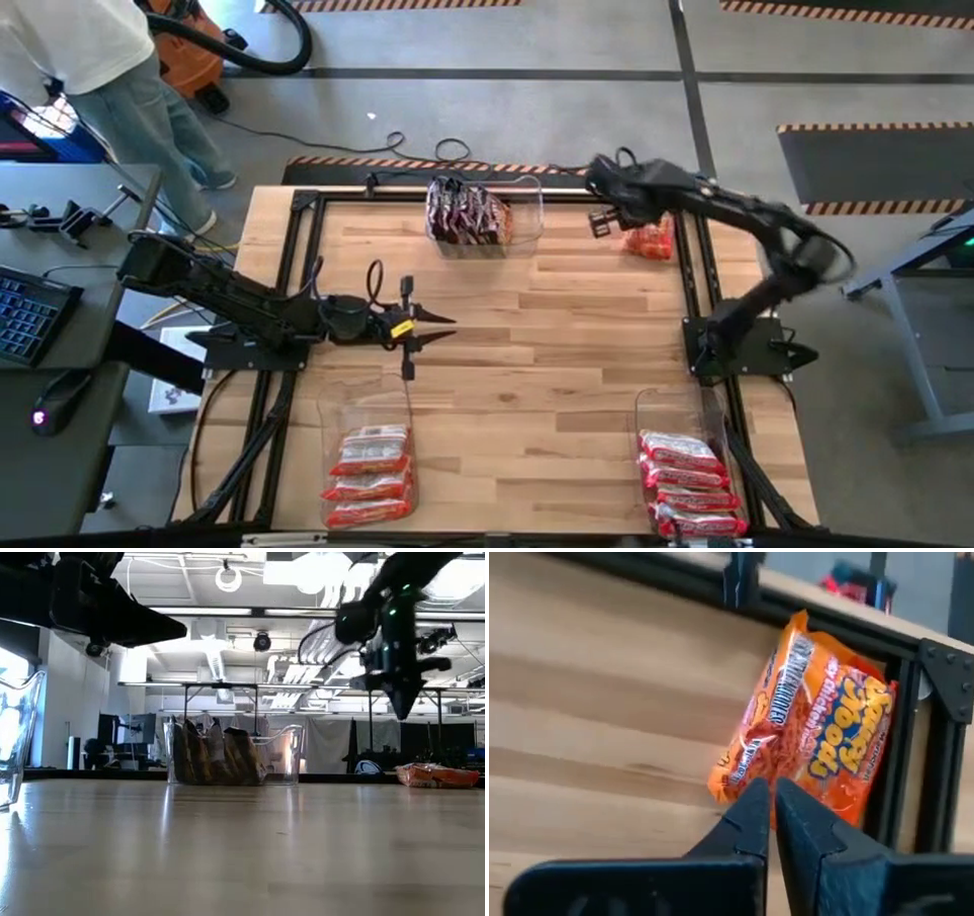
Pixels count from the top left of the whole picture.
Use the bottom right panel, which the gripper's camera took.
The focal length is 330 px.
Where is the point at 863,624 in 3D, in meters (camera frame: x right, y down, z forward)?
(0.102, -0.085, 0.249)

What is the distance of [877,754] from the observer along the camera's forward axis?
0.24m

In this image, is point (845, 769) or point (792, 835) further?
point (845, 769)

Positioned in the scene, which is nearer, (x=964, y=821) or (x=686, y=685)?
(x=686, y=685)

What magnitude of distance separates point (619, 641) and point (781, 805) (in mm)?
183

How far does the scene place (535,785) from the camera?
0.21 m

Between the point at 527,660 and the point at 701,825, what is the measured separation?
0.512 feet

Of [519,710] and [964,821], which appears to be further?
[964,821]

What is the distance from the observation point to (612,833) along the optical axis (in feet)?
0.71

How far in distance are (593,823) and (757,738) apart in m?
0.12

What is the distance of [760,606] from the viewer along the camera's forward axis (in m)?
0.23

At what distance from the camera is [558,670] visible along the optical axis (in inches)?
8.40

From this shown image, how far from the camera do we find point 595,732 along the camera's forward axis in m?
0.22

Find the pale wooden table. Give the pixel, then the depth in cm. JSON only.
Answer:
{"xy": [566, 703], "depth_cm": 21.4}

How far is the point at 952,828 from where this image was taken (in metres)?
0.26

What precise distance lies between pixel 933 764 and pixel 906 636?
109 mm

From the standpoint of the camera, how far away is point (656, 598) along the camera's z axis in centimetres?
23.1

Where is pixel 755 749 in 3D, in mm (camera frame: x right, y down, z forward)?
(15, 10, 208)

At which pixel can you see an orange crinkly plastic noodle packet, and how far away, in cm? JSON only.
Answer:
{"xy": [812, 744], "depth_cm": 21.5}
